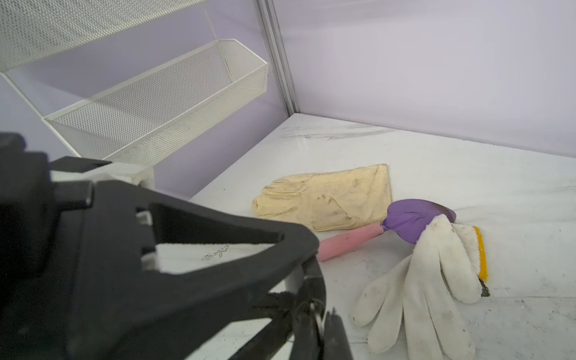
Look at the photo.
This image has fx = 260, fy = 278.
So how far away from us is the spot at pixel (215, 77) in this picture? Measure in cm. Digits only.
57.8
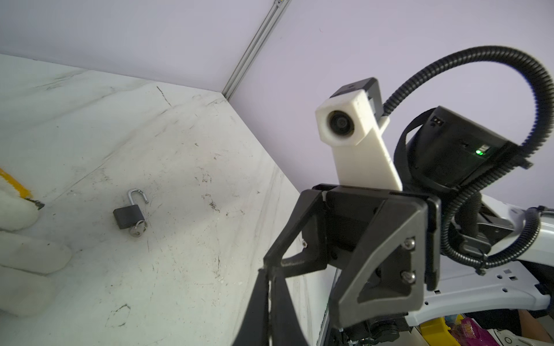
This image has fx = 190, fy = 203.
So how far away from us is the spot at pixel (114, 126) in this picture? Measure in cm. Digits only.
37.7
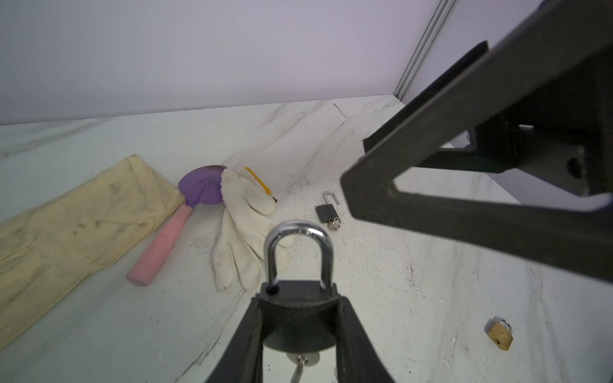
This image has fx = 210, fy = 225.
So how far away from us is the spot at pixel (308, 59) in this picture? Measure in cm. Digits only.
55.1
